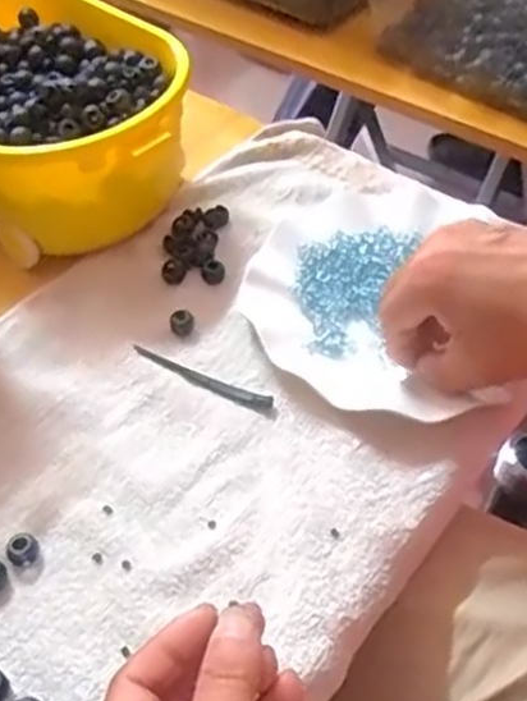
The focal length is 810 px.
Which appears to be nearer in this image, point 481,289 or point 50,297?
point 481,289

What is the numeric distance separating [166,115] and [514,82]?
304 mm

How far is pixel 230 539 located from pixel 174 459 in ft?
0.191

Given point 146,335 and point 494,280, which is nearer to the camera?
point 494,280

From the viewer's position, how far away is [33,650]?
379mm

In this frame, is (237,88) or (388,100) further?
(237,88)

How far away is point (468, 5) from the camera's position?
2.346ft

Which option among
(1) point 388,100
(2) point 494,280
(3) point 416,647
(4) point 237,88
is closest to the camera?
(2) point 494,280

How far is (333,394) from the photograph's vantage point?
0.449 metres

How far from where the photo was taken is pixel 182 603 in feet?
1.281

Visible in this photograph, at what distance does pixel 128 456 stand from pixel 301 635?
13.5cm

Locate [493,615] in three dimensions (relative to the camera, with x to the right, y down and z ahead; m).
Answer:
(0.120, 0.139, 0.433)

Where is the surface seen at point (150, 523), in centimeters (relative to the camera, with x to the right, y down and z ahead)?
(-5.9, 9.0, 41.9)

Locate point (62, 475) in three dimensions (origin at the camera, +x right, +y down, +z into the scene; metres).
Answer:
(-0.110, 0.068, 0.438)

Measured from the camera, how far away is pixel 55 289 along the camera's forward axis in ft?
1.730

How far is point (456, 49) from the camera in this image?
0.685 metres

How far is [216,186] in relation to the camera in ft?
1.917

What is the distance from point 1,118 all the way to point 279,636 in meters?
0.360

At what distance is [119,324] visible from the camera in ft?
1.655

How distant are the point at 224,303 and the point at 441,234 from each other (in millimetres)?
160

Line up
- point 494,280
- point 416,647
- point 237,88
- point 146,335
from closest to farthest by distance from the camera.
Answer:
point 494,280 < point 416,647 < point 146,335 < point 237,88

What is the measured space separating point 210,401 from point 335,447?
0.254 ft

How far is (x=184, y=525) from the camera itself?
1.373 ft
